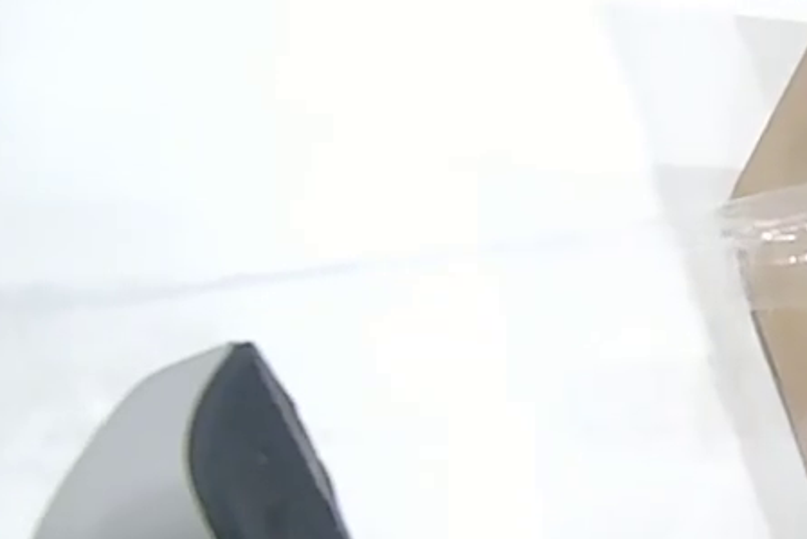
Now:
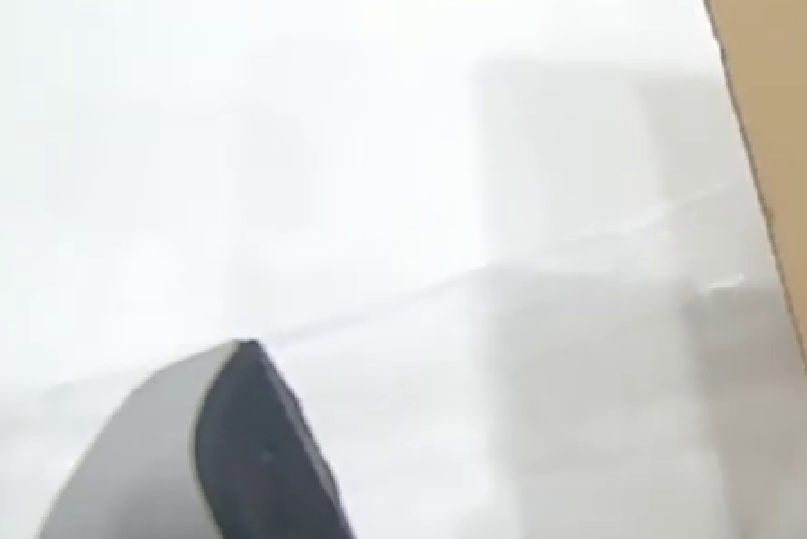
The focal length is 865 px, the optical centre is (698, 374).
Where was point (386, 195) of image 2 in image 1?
[266, 335]
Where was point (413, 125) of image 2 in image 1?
[289, 266]
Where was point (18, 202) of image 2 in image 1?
out of view
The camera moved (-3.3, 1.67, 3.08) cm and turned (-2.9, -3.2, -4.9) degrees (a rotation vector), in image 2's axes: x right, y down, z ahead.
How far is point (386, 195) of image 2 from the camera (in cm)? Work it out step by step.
Match in image 1: (266, 335)
Lens distortion: too large to triangulate
Depth ≈ 27.9 cm
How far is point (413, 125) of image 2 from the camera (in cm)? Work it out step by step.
Match in image 1: (289, 266)
Lens distortion: small
Corrected for the turn = (289, 266) rotated by (2.9, 3.2, 4.9) degrees = (356, 192)
Shift in y = 192 − 125 = 67 px
Pixels from centre = 192 − 374 = -182 px
Depth = (focal length × move down − pixels from centre × move ahead) ÷ shift = (865 × 1.67 − (-182) × 3.08) ÷ 67 = (1444.55 − (-560.56)) ÷ 67 = 2005.11 ÷ 67 = 29.9 cm
